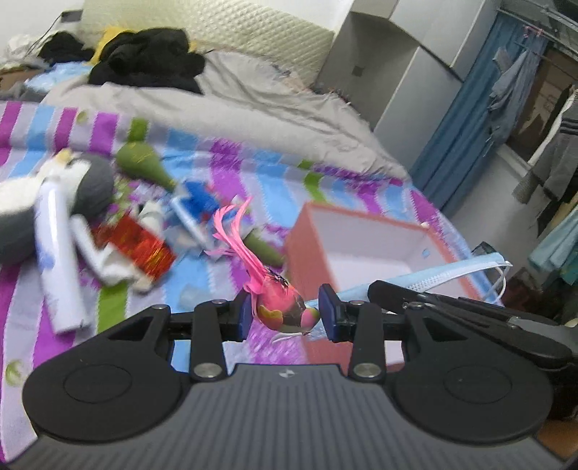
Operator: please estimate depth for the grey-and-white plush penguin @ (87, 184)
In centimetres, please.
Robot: 34.7
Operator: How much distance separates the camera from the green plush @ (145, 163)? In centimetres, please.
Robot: 51.8
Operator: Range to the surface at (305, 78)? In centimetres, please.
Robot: 188.6
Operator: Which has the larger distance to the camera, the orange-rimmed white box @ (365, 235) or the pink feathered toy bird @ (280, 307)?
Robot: orange-rimmed white box
